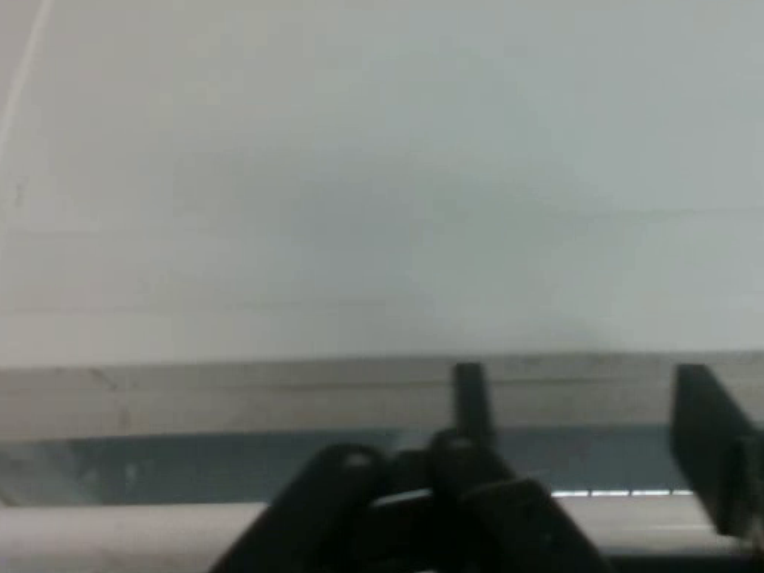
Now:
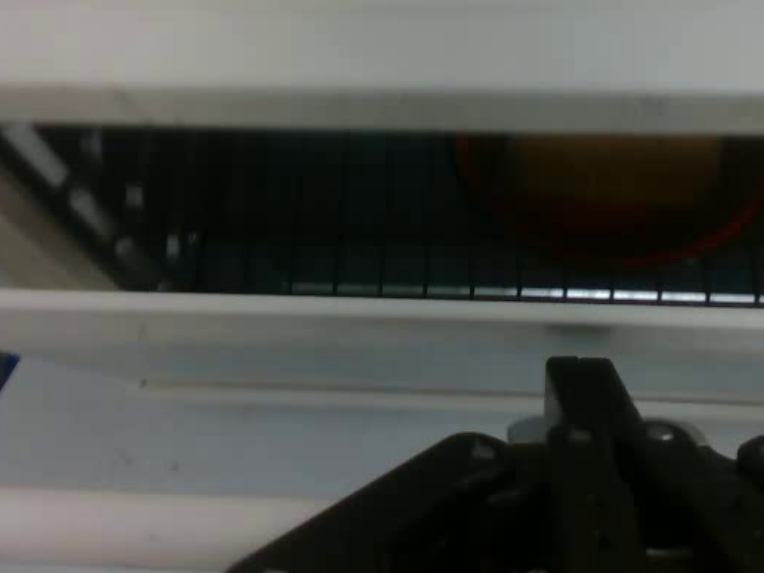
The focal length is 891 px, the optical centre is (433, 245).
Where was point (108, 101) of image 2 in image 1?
[96, 376]
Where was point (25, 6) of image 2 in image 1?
[42, 313]
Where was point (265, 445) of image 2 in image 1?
out of view
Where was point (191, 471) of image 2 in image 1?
out of view
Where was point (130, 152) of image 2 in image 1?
hidden
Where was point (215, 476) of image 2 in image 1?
out of view
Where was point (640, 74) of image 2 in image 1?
[450, 345]
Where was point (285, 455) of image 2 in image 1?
out of view
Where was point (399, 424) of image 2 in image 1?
out of view
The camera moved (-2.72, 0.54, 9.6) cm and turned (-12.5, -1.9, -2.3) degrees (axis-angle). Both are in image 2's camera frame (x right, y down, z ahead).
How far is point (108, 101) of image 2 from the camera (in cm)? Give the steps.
Match in image 1: (96, 376)
Lens distortion: small
Without the rotation = (96, 376) rotated by (12.5, 1.9, 2.3) degrees = (130, 167)
Parallax in y = 167 − 101 = 66 px
Pixels from centre = 167 − 245 = -78 px
Depth = (focal length × move down − pixels from centre × move ahead) ÷ parallax = (891 × 0.54 − (-78) × 9.6) ÷ 66 = (481.14 − (-748.8)) ÷ 66 = 1229.94 ÷ 66 = 18.6 cm
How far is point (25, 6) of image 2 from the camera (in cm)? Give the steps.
Match in image 1: (42, 313)
Lens distortion: small
Without the rotation = (42, 313) rotated by (12.5, 1.9, 2.3) degrees = (75, 103)
Parallax in y = 103 − 6 = 97 px
Pixels from centre = 103 − 245 = -142 px
Depth = (focal length × move down − pixels from centre × move ahead) ÷ parallax = (891 × 0.54 − (-142) × 9.6) ÷ 97 = (481.14 − (-1363.2)) ÷ 97 = 1844.34 ÷ 97 = 19.0 cm
